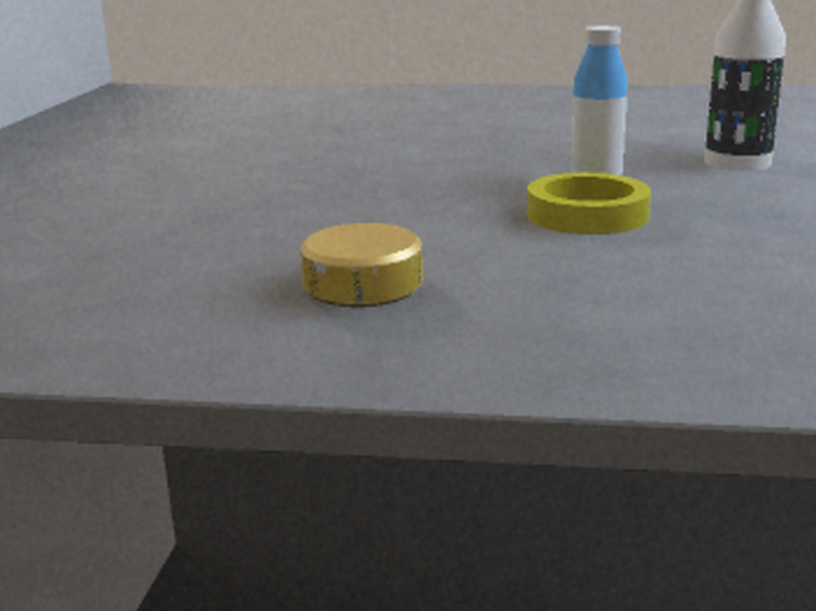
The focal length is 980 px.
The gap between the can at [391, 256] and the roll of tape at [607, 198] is 14.7 cm.
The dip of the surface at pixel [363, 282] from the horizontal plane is 90 degrees.
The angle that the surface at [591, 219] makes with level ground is 89 degrees.
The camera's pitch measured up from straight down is 67 degrees.
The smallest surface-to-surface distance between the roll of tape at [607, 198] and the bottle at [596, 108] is 1.6 cm.
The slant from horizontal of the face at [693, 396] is 0 degrees.
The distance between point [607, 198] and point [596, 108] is 8.2 cm.
